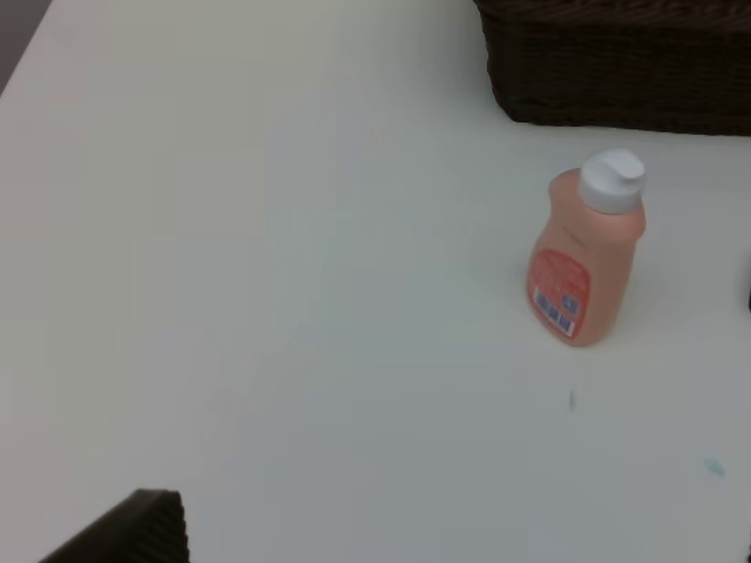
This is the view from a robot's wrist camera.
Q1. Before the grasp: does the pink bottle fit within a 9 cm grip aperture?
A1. yes

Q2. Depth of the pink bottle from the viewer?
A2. Looking through the camera, the pink bottle is about 36.5 cm away.

